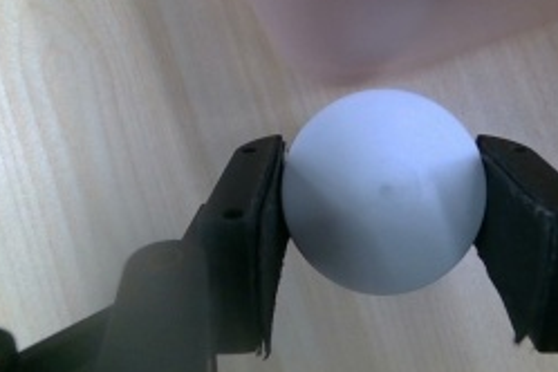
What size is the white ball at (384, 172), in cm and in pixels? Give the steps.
Actual span ≈ 3.9 cm
Opposite edges: (384, 90), (384, 292)
Apparent span = 292 - 90 = 202 px
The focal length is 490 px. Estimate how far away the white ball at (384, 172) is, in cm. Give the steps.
Distance from the camera = focal length · actual span / apparent span = 490 · 3.9 / 202 = 9.5 cm
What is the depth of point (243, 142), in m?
0.148
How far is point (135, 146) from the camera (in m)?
0.147
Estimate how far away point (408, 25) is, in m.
0.149
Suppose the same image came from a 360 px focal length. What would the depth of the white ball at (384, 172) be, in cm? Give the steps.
Distance from the camera = focal length · actual span / apparent span = 360 · 3.9 / 202 = 7.0 cm
